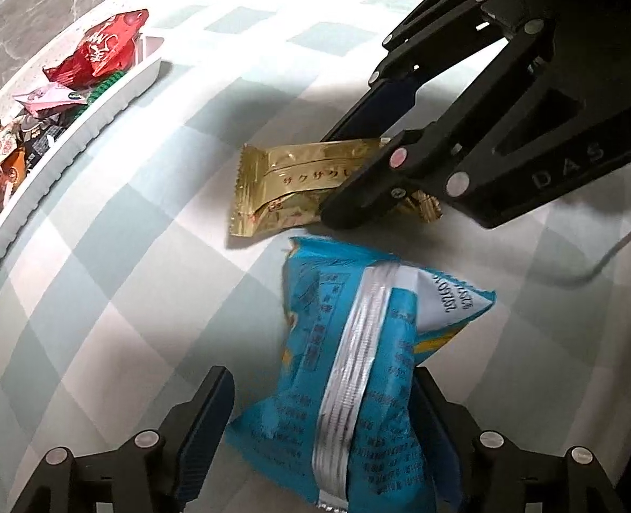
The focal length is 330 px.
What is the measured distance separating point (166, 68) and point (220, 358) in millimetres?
275

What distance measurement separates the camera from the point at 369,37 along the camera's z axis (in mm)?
249

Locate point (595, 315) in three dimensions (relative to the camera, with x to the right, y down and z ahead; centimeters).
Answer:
(16.1, 2.9, 13.8)

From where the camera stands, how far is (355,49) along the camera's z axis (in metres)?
0.240

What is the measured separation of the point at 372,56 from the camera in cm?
23.3

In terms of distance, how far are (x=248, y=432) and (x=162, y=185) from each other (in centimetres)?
15.6

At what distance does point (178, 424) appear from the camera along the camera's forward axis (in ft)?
0.259

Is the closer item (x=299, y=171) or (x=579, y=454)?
(x=579, y=454)

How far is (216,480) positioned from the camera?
12.0 cm

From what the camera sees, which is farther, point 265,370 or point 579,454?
point 265,370

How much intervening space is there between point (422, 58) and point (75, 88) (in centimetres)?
29.6

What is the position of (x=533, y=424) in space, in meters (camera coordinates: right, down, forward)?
(0.106, 0.078, 0.120)

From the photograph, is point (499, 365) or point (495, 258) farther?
point (495, 258)

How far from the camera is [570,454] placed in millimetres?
55

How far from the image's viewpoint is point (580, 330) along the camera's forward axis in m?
0.136

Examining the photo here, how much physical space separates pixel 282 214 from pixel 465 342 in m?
0.105

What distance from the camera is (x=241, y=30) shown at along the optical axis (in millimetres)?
277

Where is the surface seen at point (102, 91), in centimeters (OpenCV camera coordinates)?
(-19.1, -15.5, 23.0)

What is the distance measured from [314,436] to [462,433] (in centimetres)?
4.4

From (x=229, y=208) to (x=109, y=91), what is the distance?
0.163m

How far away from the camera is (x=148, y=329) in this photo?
15.3cm

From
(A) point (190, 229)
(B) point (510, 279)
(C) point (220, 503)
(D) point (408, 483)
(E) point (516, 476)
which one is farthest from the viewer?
(A) point (190, 229)

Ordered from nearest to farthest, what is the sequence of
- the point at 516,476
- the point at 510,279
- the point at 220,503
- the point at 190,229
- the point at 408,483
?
the point at 516,476
the point at 408,483
the point at 220,503
the point at 510,279
the point at 190,229
